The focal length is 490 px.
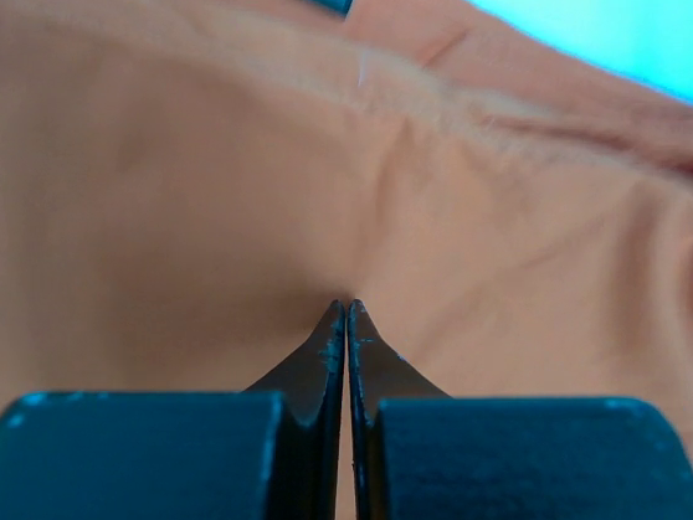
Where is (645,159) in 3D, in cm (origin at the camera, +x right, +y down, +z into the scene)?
(12.7, -4.3, 20.4)

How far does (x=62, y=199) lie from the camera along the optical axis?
120 mm

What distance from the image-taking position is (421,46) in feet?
0.54

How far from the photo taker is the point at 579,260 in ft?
0.62

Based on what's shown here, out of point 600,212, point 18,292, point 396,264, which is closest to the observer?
point 18,292

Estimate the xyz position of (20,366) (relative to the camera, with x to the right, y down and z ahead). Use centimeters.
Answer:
(-7.9, 2.6, 11.7)

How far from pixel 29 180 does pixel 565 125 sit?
18.0cm

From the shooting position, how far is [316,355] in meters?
0.10

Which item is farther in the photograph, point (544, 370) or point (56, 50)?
point (544, 370)

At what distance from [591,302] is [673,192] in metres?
0.06

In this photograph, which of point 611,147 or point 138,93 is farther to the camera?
point 611,147

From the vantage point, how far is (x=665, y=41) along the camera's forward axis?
220 millimetres

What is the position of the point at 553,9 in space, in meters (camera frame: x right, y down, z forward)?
(0.083, -0.101, 0.192)

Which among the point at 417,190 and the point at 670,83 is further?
the point at 670,83

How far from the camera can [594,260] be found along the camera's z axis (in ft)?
0.63

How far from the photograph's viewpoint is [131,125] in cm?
12.6

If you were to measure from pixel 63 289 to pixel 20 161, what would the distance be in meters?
0.03

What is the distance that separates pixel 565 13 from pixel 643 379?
0.15m

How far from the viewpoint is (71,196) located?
12.1cm

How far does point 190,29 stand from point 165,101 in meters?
0.02

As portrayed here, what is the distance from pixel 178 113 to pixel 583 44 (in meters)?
0.17

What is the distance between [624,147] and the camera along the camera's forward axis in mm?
199

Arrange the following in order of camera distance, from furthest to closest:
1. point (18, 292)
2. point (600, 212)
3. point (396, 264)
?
point (600, 212) > point (396, 264) > point (18, 292)
